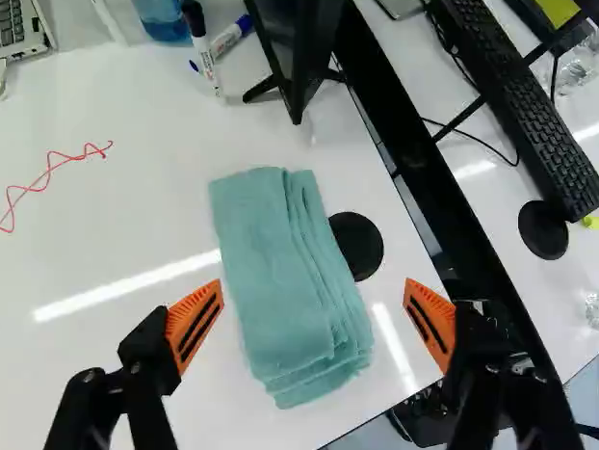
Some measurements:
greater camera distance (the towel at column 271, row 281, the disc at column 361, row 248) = the disc
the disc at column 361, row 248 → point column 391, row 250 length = 0.04m
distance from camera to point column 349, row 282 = 0.25m
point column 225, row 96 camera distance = 0.33m
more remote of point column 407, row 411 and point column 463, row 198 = point column 407, row 411
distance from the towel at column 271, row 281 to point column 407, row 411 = 0.94m
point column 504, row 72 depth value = 0.35m
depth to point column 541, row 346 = 0.28m
